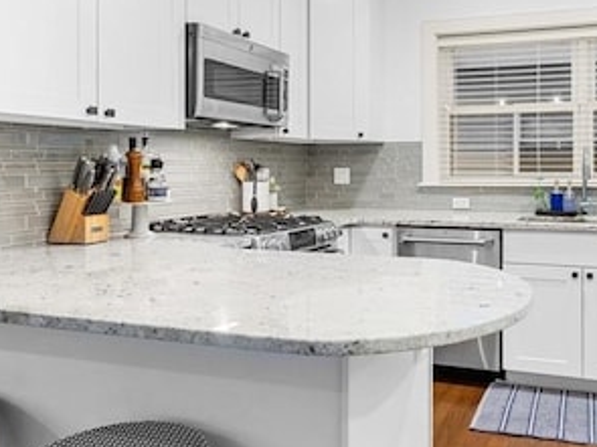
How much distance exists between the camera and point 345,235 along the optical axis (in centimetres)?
355

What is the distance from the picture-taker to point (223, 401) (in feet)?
4.88

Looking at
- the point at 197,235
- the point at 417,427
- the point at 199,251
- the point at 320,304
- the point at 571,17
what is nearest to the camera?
the point at 320,304

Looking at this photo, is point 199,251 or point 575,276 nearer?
point 199,251

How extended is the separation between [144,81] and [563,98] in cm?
250

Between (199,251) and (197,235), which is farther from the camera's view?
(197,235)

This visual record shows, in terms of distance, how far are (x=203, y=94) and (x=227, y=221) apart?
70 cm

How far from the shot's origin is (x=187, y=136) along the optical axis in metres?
3.27

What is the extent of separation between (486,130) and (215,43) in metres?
1.94

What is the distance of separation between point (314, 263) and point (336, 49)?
225 cm

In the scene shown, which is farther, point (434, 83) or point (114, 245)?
point (434, 83)

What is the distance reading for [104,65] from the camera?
89.3 inches

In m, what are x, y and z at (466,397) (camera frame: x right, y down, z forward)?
(0.88, 0.90, 3.16)

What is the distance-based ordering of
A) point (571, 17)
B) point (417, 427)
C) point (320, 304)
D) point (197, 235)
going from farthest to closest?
1. point (571, 17)
2. point (197, 235)
3. point (417, 427)
4. point (320, 304)

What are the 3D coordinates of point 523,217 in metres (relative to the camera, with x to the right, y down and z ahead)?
(1.34, -0.03, 3.50)

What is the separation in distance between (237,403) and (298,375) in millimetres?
174

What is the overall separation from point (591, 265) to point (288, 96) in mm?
1858

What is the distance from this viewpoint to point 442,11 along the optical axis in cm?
384

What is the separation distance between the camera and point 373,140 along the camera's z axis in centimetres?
399

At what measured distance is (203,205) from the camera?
3424 mm

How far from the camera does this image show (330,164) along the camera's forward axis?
14.2 feet

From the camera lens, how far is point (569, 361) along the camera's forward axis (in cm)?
306

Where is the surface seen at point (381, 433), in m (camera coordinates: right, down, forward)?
(0.20, 0.49, 1.48)
